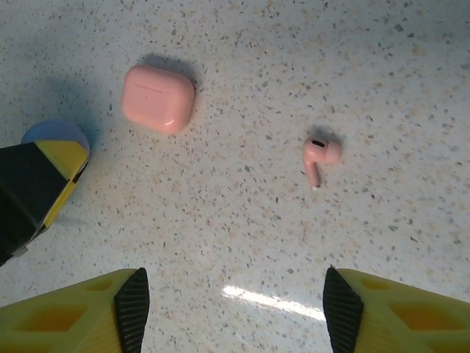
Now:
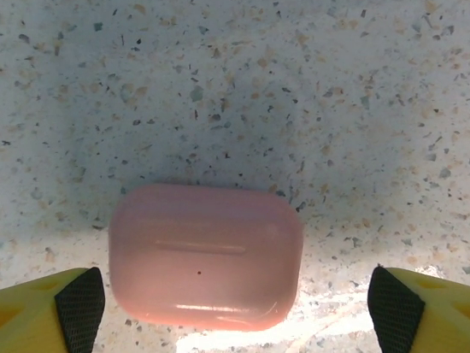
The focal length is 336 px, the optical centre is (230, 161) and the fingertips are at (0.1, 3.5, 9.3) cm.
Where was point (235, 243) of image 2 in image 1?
[159, 87]
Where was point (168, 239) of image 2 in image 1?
[139, 82]
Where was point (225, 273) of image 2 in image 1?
[154, 99]
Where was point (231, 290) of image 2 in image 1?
[154, 107]
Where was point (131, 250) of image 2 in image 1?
[128, 84]
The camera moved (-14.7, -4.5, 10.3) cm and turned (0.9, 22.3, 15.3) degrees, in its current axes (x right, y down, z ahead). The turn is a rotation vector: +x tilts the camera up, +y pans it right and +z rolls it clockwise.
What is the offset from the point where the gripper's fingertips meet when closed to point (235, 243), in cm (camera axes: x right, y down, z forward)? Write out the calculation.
Same point in image 1: (159, 87)
Lens distortion: small
With the camera's turn undone = (159, 87) rotated by (-0.9, -22.3, -15.3) degrees = (-18, 124)
Shift in x = -18 - 235 = -253 px
Pixels from centre = -18 - 230 = -248 px
Depth = (focal length * move right - pixels from centre * move ahead) / shift = (336 * (-14.7) - (-248) * 10.3) / (-253) = (-4939.2 - (-2554.4)) / (-253) = -2384.8 / (-253) = 9.4 cm
Right of the camera = (x - centre x) * depth / focal length = (235 - 230) * 9.4 / 336 = 0.1 cm
Down from the camera = (y - centre y) * depth / focal length = (243 - 161) * 9.4 / 336 = 2.3 cm
From the fingertips = (right, down, depth) - fingertips = (0.1, 2.3, 9.4) - (0.1, 3.5, 9.3) = (0.0, -1.2, 0.1) cm
Between the fingers? maybe
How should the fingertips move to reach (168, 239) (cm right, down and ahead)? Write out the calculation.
Same point in image 1: (139, 82)
Lens distortion: small
With the camera's turn undone = (139, 82) rotated by (-0.9, -22.3, -15.3) degrees = (-48, 123)
Shift in x = -48 - 168 = -216 px
Pixels from centre = -48 - 230 = -278 px
Depth = (focal length * move right - pixels from centre * move ahead) / shift = (336 * (-14.7) - (-278) * 10.3) / (-216) = (-4939.2 - (-2863.4)) / (-216) = -2075.8 / (-216) = 9.6 cm
Right of the camera = (x - centre x) * depth / focal length = (168 - 230) * 9.6 / 336 = -1.8 cm
Down from the camera = (y - centre y) * depth / focal length = (239 - 161) * 9.6 / 336 = 2.2 cm
From the fingertips = (right, down, depth) - fingertips = (-1.8, 2.2, 9.6) - (0.1, 3.5, 9.3) = (-1.9, -1.3, 0.3) cm
Between the fingers? maybe
